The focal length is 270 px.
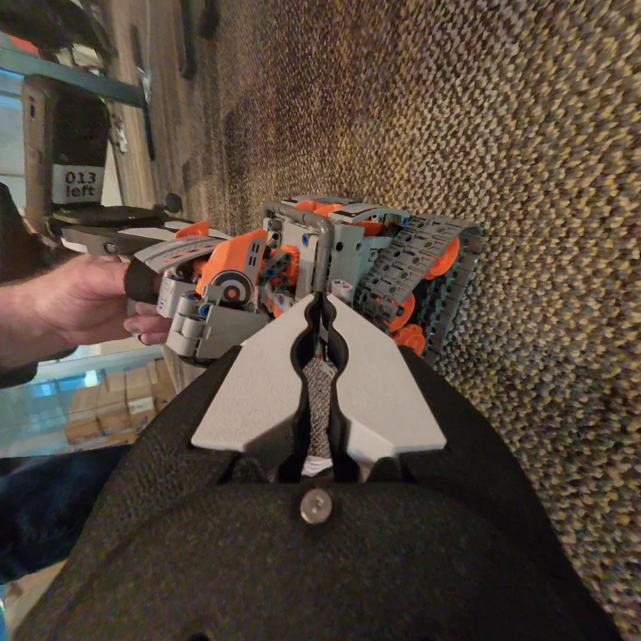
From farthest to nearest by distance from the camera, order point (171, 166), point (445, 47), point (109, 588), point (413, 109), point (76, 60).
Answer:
point (76, 60) → point (171, 166) → point (413, 109) → point (445, 47) → point (109, 588)

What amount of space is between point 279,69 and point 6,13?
3268 millimetres

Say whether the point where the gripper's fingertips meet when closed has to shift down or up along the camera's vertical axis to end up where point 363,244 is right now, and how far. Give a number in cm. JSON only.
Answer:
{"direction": "up", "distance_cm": 3.3}

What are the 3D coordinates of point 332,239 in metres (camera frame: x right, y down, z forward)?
(0.007, -0.047, 0.156)

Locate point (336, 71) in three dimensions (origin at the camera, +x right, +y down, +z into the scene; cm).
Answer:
(1.6, -26.0, 28.1)

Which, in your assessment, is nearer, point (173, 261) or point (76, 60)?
point (173, 261)

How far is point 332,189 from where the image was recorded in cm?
31.2

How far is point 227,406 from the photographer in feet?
0.237

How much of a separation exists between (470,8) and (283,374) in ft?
0.859

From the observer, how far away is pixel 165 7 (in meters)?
0.813

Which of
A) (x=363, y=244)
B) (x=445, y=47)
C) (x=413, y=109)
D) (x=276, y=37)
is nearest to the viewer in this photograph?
(x=363, y=244)

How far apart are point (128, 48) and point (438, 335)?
2.596m

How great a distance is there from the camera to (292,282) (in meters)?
0.177

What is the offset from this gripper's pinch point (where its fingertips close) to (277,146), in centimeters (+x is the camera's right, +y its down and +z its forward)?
(-6.4, -24.4, 24.7)

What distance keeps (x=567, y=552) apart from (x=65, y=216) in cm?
40.7

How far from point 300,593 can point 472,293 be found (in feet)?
0.680

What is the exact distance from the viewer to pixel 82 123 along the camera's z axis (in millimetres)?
190

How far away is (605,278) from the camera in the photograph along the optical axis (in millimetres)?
143

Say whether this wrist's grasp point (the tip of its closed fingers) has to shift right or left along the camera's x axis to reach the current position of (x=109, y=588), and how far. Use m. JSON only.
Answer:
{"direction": "left", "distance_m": 0.032}

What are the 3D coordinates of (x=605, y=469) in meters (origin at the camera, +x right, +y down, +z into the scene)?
(0.163, 0.085, 0.153)

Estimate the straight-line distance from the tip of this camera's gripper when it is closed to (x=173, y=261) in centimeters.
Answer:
8.1

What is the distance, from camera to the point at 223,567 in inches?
1.66

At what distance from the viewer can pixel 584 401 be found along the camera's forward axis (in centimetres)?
15.7

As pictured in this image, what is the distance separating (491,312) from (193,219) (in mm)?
973

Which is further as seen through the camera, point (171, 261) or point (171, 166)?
point (171, 166)

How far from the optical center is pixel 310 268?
0.540ft
